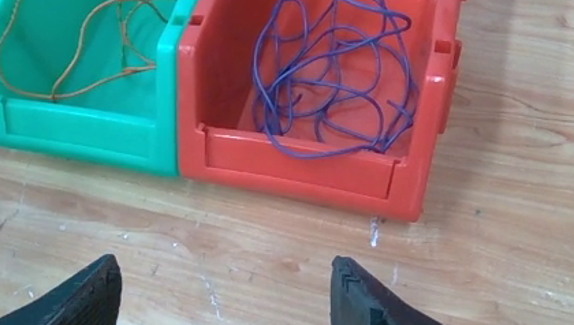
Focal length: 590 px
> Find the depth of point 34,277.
~0.31 m.
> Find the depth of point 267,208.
~0.31 m.
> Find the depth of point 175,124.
~0.29 m.
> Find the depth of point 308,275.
~0.29 m.
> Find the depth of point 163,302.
~0.29 m.
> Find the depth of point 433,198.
~0.30 m.
